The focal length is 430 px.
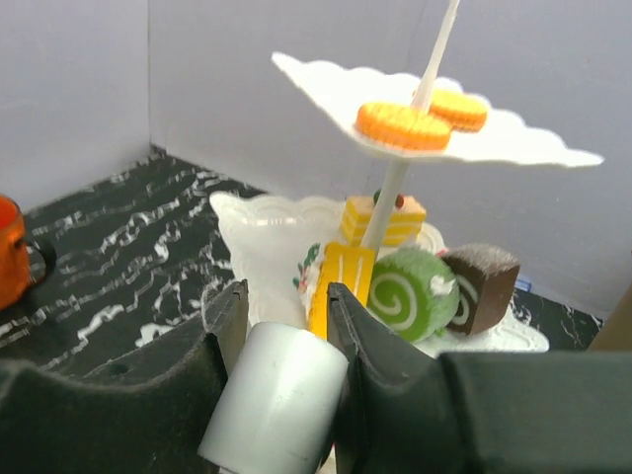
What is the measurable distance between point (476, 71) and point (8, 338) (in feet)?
1.955

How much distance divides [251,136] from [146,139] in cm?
21.2

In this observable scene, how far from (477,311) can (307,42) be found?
1.587 feet

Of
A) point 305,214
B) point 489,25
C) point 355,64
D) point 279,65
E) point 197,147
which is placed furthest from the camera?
point 197,147

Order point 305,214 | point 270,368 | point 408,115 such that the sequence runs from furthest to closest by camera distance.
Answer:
point 305,214
point 408,115
point 270,368

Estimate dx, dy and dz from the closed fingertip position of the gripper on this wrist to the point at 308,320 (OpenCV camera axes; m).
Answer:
(0.006, 0.031, 0.107)

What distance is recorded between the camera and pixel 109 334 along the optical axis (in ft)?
1.288

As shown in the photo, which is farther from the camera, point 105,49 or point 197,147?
point 197,147

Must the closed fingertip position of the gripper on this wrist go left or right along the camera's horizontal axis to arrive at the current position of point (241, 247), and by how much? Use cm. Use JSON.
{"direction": "left", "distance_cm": 4.1}

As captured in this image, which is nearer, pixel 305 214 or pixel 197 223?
pixel 305 214

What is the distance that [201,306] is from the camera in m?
0.448

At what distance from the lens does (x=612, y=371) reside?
0.034 metres

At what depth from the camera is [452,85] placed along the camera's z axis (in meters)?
0.315

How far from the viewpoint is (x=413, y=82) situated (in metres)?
0.303

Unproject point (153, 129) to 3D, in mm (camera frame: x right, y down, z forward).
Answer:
(-293, -193, 766)

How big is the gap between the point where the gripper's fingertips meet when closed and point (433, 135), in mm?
108

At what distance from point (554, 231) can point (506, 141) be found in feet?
1.359

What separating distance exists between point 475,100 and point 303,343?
0.250 meters

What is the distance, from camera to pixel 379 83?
0.286m

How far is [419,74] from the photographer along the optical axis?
0.582m

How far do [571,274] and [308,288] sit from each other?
49.5 cm

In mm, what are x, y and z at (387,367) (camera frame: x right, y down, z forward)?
(12, 23, 74)

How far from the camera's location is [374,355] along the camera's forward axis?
0.082 metres

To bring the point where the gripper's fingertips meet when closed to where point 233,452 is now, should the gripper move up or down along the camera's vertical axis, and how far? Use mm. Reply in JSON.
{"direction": "down", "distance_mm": 22}

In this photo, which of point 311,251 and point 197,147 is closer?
point 311,251

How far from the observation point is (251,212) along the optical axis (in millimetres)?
333

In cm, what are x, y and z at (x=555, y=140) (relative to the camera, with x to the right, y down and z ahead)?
(13.7, -5.5, 24.7)
